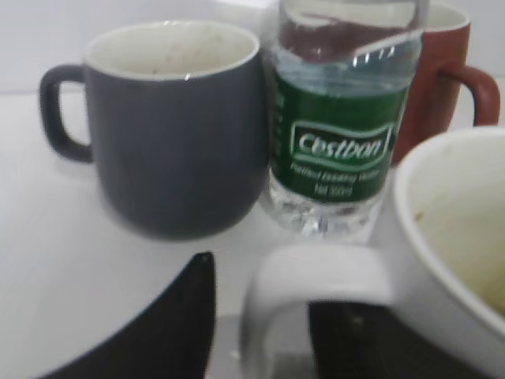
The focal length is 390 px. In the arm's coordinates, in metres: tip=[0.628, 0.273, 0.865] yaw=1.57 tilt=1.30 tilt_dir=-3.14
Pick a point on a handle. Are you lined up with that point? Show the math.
Handle: at (316, 272)
Where the gripper would land, going straight down: (257, 347)
Error right in the image ≈ 0.014 m
Error up in the image ≈ -0.010 m (as if seen from straight overhead; perspective puts the point's pixel above the landing spot)
Image right, in the arm's axes = (cos(yaw), sin(yaw)) = (cos(1.57), sin(1.57)) = (0.001, 1.000)
Image up, in the arm's axes = (-sin(yaw), cos(yaw)) = (-1.000, 0.001)
Move = error right * image right + error up * image up = 0.014 * (0.001, 1.000) + (-0.010) * (-1.000, 0.001) = (0.010, 0.014) m
Target = tip + move = (0.628, 0.273) + (0.010, 0.014) = (0.638, 0.287) m
Length of the move = sqrt(0.010^2 + 0.014^2) = 0.017 m
Lined up (within 0.02 m)? 0.017 < 0.02, so yes
